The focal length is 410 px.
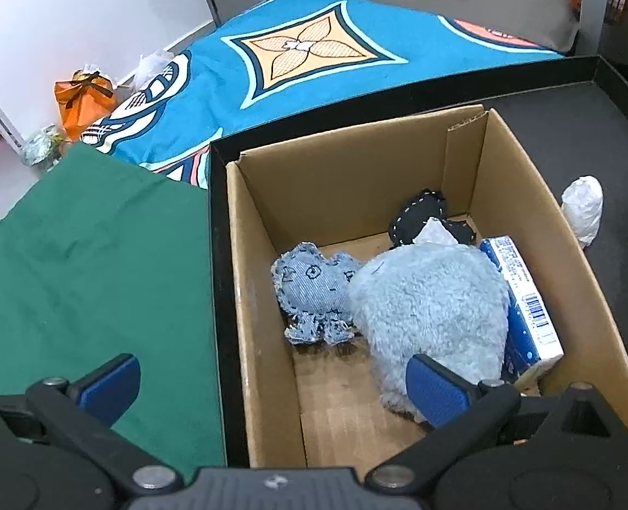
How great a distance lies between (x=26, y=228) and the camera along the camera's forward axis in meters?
0.387

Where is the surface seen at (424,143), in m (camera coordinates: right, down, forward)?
(0.066, -0.065, 0.227)

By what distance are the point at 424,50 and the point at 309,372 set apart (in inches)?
14.83

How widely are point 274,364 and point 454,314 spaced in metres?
0.087

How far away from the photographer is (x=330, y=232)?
275 mm

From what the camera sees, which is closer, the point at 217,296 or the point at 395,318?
the point at 395,318

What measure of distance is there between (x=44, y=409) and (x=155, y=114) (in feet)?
1.462

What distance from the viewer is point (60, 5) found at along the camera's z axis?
95.8 cm

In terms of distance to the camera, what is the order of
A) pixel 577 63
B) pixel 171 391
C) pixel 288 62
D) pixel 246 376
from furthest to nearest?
pixel 288 62 > pixel 577 63 > pixel 171 391 > pixel 246 376

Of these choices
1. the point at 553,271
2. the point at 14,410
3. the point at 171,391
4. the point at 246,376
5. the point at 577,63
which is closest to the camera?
the point at 14,410

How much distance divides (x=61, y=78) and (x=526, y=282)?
1448 millimetres

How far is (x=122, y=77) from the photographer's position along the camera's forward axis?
1233mm

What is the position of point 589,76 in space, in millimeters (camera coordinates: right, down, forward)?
(299, -188, 333)

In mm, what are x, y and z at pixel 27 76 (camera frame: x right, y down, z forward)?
(-916, -594, 996)

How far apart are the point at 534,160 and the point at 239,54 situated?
37.9 centimetres

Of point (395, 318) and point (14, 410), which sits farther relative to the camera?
point (395, 318)

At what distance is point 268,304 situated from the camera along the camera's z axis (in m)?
0.214

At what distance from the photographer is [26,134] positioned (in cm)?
108.7

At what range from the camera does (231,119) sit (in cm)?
40.8

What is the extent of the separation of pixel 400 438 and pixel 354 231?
138 millimetres

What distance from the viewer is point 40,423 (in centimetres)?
7.1

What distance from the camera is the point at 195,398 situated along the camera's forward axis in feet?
0.839

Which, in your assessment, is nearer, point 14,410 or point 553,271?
point 14,410
